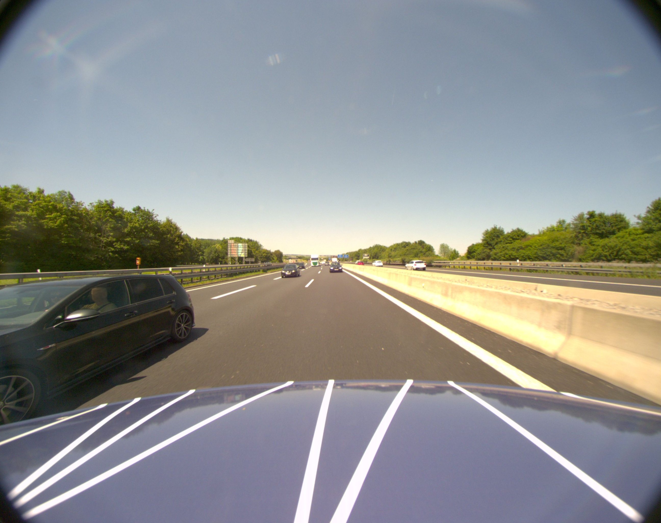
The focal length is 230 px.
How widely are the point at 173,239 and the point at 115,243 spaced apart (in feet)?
41.7

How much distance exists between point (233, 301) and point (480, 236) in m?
73.7

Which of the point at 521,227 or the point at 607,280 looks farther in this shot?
the point at 521,227

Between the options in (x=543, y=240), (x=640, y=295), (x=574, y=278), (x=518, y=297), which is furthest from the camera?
(x=543, y=240)

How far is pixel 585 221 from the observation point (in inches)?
1770

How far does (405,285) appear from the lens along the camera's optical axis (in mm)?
10689

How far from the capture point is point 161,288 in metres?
4.55

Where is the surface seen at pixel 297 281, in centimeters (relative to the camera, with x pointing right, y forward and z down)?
(-302, 2036, 150)

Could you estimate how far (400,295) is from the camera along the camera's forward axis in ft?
34.7

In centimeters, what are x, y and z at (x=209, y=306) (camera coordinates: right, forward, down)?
(-491, 933, 171)

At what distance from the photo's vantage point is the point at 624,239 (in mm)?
36758

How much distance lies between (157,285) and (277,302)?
564cm

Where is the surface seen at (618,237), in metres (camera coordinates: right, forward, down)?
(48.03, 38.91, -4.39)

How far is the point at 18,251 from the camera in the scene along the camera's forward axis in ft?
102

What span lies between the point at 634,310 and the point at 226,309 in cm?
1077

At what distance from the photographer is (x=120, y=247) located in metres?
39.2

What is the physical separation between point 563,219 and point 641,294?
64.7m

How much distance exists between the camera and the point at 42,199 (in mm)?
34128

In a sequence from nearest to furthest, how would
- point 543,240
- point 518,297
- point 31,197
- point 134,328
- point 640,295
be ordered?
1. point 134,328
2. point 518,297
3. point 640,295
4. point 31,197
5. point 543,240

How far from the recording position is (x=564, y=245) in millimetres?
44938

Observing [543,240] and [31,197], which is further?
[543,240]

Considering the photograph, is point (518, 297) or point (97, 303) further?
point (518, 297)

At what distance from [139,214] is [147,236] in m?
4.07
